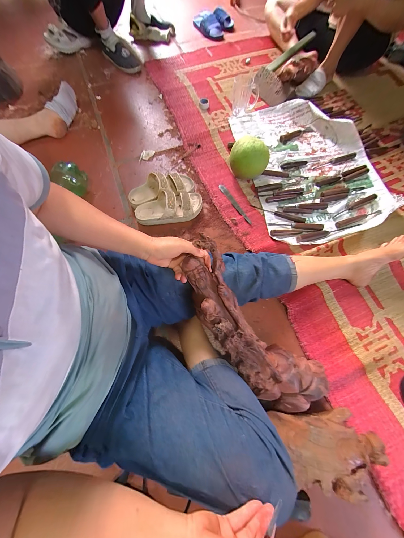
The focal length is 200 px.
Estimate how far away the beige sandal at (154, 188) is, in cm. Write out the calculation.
Endpoints: (128, 198), (193, 180)
Physical span: about 23.1 cm
Span in pixels = sqrt((193 - 128)^2 + (198 - 180)^2) = 67 px
Distance from the camera = focal length * physical span / span in pixels = 200 * 23.1 / 67 = 69.0 cm
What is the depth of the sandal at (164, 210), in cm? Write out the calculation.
Endpoints: (134, 211), (202, 203)
Physical span: about 22.8 cm
Span in pixels = sqrt((202 - 134)^2 + (211 - 203)^2) = 68 px
Distance from the camera = focal length * physical span / span in pixels = 200 * 22.8 / 68 = 67.1 cm
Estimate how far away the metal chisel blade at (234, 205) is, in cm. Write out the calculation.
Endpoints: (219, 184), (251, 224)
Physical span: about 18.2 cm
Span in pixels = sqrt((251 - 219)^2 + (224 - 184)^2) = 51 px
Distance from the camera = focal length * physical span / span in pixels = 200 * 18.2 / 51 = 71.4 cm
